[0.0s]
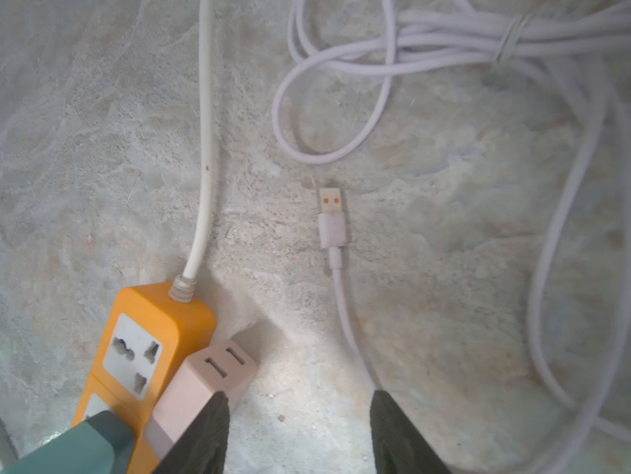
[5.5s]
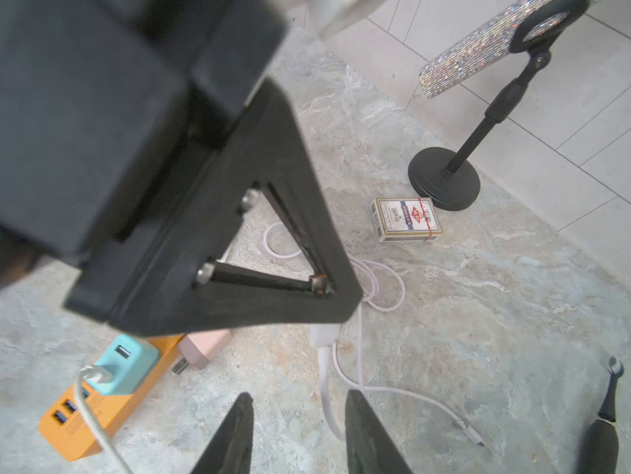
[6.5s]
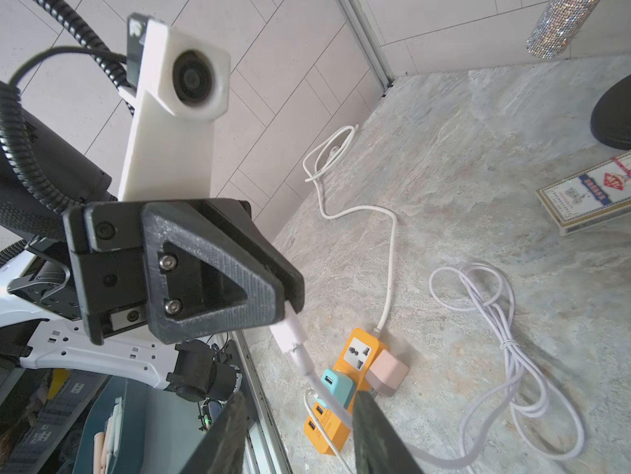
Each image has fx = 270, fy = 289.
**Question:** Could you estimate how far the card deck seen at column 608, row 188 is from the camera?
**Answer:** Approx. 311 mm.

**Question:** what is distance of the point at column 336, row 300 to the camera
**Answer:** Approx. 487 mm.

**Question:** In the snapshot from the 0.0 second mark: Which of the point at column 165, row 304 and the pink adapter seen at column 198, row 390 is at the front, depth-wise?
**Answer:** The pink adapter seen at column 198, row 390.

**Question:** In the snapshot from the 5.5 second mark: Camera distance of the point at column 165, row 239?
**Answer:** Approx. 65 mm.

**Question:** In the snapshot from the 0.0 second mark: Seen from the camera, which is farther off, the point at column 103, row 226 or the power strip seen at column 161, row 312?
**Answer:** The point at column 103, row 226.

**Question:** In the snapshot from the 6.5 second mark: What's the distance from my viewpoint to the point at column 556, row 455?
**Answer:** Approx. 244 mm.

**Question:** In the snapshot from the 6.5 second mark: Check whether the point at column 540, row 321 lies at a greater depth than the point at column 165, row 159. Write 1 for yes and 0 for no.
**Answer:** 1

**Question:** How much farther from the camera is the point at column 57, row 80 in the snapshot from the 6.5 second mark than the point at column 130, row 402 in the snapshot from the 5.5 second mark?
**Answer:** 271 mm.

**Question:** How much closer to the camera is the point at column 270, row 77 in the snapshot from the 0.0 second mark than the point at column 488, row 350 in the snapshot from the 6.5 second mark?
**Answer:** 151 mm.

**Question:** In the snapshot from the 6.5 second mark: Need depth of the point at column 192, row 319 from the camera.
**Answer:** Approx. 121 mm.

